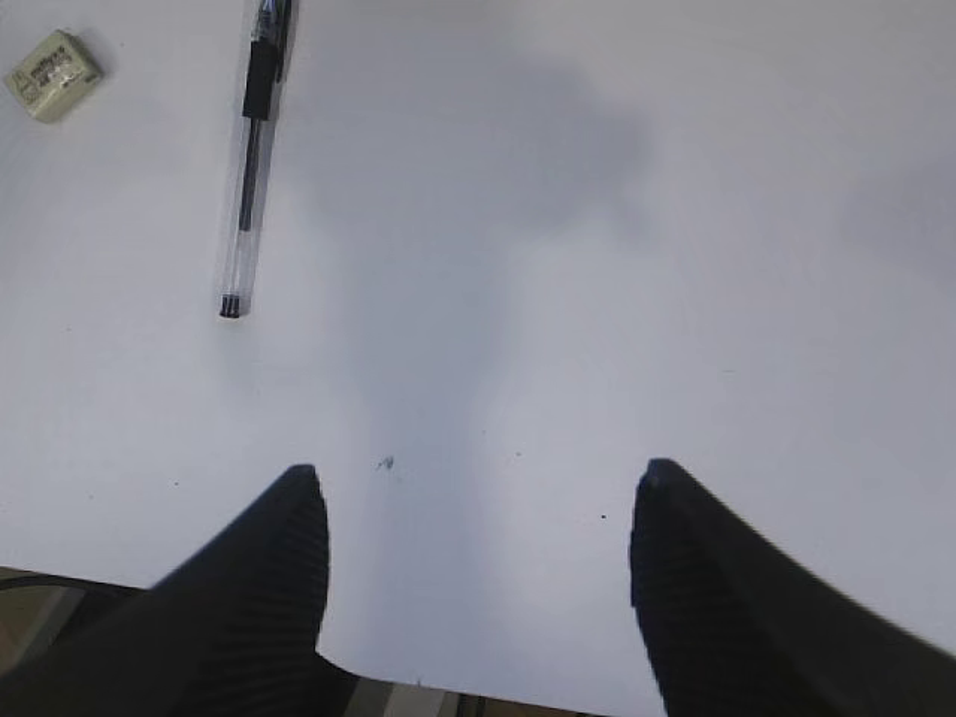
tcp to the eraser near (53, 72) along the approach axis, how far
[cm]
22.0 cm
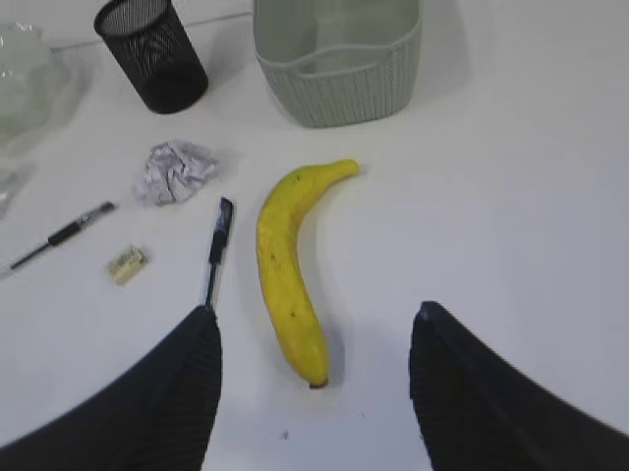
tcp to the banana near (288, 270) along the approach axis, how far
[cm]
21.6 cm
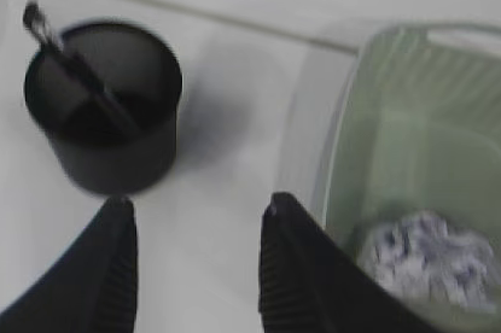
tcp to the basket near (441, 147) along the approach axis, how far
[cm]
25.3 cm
